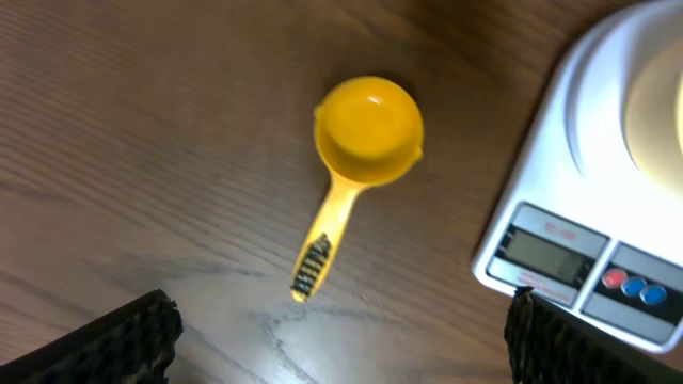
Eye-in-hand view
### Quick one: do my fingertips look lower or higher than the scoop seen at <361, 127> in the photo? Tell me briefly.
In the photo, the fingertips appear lower than the scoop seen at <361, 127>.

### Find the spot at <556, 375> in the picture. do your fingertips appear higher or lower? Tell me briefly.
In the picture, the fingertips appear higher than the spot at <556, 375>.

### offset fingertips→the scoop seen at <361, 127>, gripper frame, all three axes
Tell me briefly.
The scoop seen at <361, 127> is 0.012 m to the right, 0.008 m up and 0.159 m forward.

